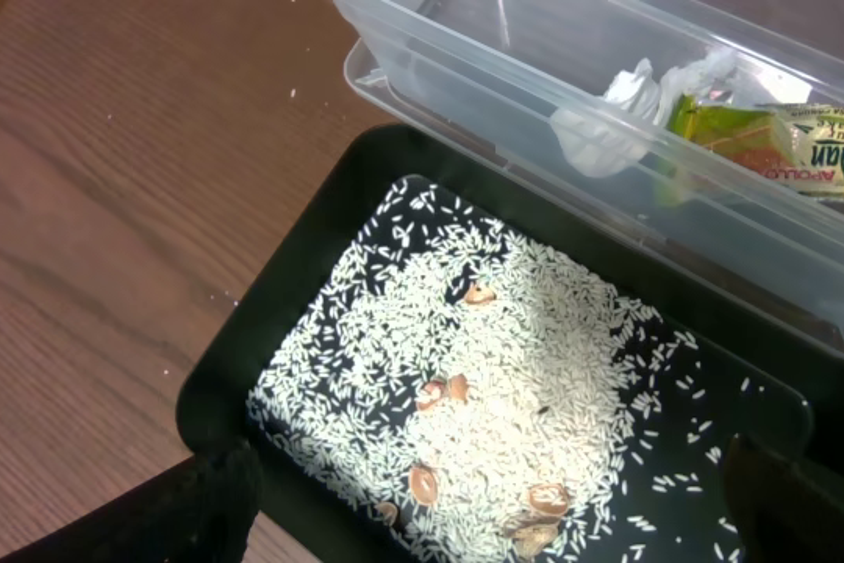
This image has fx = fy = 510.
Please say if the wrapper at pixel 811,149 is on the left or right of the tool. right
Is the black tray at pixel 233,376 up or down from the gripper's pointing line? down
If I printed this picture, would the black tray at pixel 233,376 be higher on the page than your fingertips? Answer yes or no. yes
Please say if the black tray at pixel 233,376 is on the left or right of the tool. left
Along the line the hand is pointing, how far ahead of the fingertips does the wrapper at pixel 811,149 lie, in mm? 183mm
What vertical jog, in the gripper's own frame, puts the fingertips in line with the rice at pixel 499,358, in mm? down: 77mm
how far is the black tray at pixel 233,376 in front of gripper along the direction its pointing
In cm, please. 14.2cm
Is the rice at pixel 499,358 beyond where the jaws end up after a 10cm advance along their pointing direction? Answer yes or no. yes
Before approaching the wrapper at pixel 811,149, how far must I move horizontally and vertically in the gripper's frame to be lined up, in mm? right: 161mm, up: 22mm
